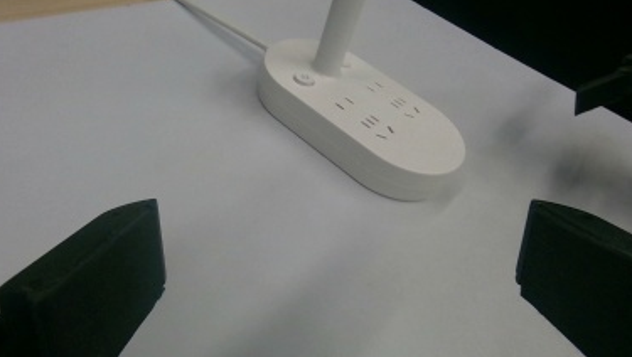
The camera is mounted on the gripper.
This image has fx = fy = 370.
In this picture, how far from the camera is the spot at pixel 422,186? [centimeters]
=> 25.5 cm
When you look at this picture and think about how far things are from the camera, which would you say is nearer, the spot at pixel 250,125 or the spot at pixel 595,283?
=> the spot at pixel 595,283
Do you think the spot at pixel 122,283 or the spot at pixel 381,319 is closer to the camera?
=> the spot at pixel 122,283
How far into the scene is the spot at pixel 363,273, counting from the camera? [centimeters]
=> 21.8 cm
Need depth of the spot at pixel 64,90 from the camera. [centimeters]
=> 25.0 cm
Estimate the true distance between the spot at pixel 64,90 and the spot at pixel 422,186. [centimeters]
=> 25.7 cm
